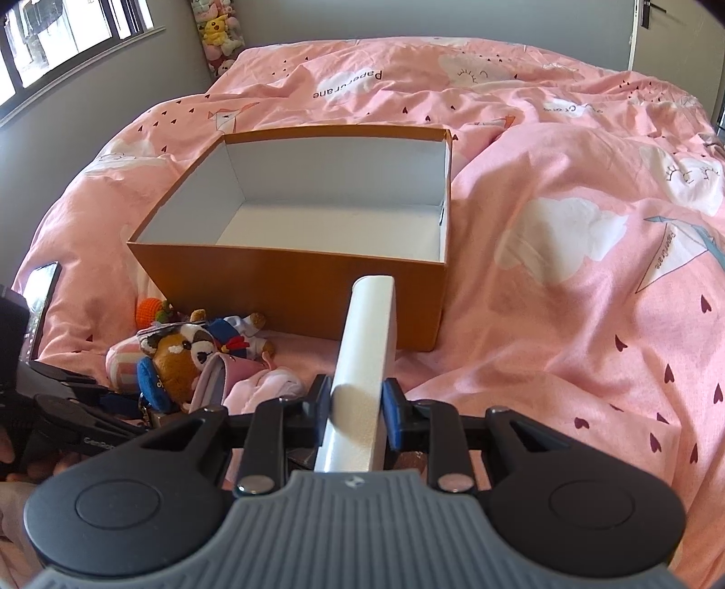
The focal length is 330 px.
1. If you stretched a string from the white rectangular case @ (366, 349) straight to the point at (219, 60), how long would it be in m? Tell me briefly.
Best guess: 2.334 m.
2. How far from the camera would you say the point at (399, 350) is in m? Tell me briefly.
Its depth is about 0.314 m.
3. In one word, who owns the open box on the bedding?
Unknown
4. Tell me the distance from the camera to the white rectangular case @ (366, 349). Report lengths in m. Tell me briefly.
About 0.141 m.
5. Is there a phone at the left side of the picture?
Yes, there is.
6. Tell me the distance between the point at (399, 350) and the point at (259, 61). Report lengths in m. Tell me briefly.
About 1.137 m.
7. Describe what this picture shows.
A black gripper holds a glossy white object in front of an open box with brown sides and a white inside, next to a pile of small toys on pink patterned bedding.
